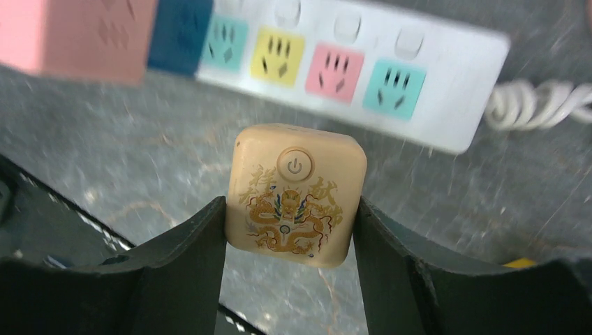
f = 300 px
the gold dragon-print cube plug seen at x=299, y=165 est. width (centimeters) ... 5.4
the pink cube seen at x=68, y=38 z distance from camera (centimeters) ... 11.9
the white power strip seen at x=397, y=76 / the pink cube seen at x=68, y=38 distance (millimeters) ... 180
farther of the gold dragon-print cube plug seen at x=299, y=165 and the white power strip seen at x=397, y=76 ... white power strip
